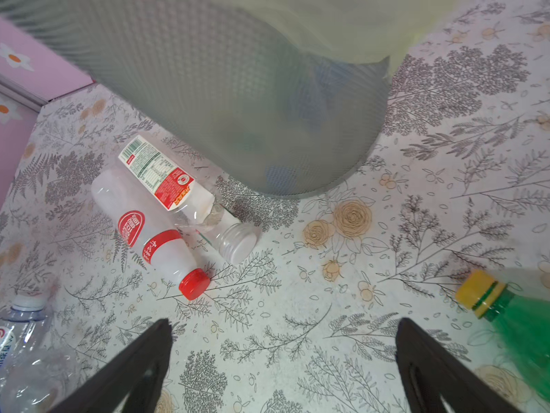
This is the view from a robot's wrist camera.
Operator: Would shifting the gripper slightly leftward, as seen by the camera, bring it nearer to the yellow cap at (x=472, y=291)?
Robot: No
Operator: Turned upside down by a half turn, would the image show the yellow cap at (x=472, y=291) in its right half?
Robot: No
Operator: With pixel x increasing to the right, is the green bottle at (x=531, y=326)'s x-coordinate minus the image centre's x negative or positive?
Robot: Positive
